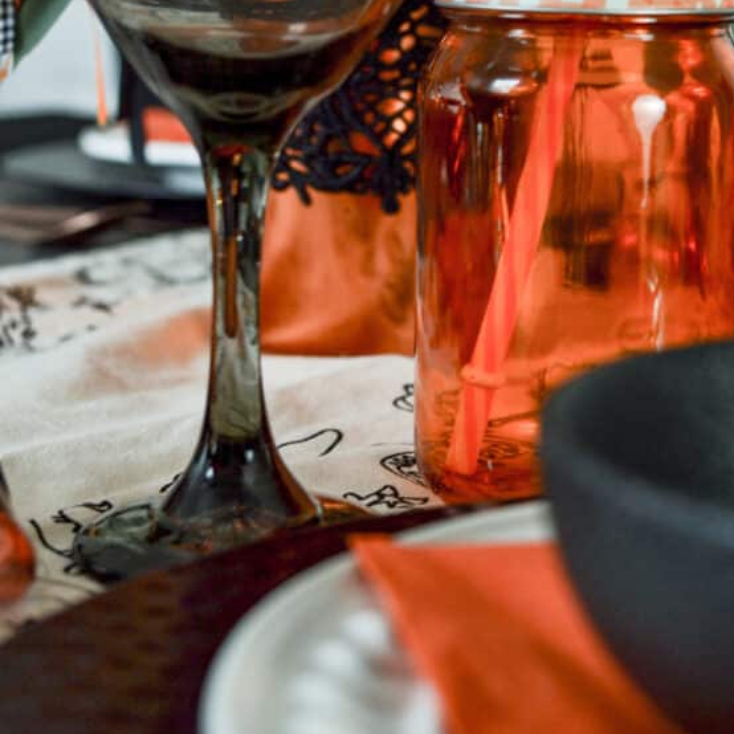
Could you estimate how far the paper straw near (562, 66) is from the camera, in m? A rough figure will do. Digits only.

0.60

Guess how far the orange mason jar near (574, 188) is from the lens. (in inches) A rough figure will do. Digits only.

24

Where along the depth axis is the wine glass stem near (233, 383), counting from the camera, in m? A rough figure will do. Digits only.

0.57

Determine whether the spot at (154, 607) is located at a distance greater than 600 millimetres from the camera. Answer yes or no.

No.

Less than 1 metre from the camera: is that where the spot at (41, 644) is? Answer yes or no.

Yes.

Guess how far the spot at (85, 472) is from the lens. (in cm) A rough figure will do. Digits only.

62

